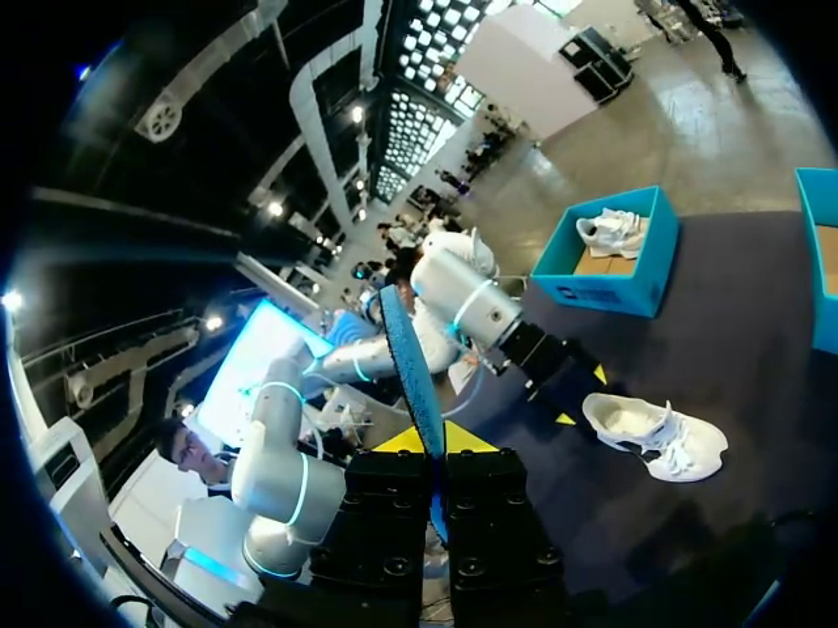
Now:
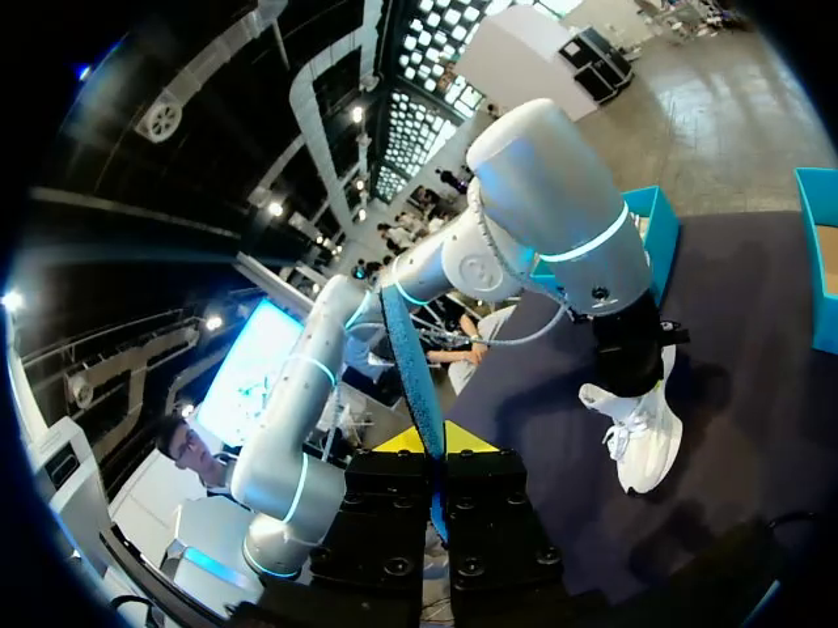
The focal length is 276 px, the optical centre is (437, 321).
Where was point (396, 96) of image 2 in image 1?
[396, 95]
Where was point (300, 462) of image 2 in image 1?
[301, 463]
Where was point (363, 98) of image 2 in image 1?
[363, 98]
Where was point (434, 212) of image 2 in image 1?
[434, 212]
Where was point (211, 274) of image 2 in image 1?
[211, 274]
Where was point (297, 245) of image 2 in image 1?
[297, 245]
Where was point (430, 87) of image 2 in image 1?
[430, 86]
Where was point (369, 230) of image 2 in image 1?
[369, 230]
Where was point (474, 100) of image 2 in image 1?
[474, 99]
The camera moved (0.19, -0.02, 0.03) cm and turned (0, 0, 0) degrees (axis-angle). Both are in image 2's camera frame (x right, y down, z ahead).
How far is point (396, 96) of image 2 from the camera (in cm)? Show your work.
Same point in image 1: (396, 95)
Lens distortion: too large to triangulate
Depth ≈ 541.3 cm
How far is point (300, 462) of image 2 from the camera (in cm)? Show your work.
Same point in image 1: (301, 463)
Lens distortion: too large to triangulate
Depth ≈ 32.4 cm
